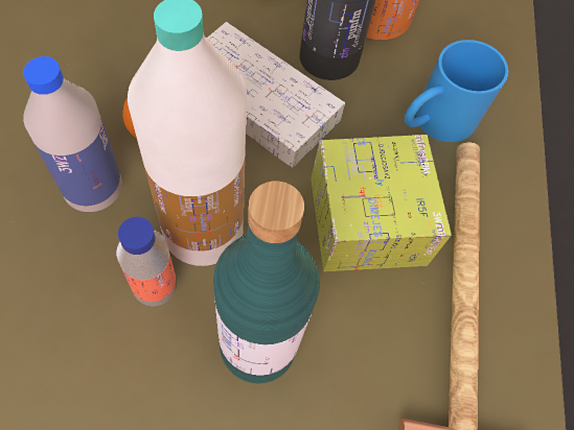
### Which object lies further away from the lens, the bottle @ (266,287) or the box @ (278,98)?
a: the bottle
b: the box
b

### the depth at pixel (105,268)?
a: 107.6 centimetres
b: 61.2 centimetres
b

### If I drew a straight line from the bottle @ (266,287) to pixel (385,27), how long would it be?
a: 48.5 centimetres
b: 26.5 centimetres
a

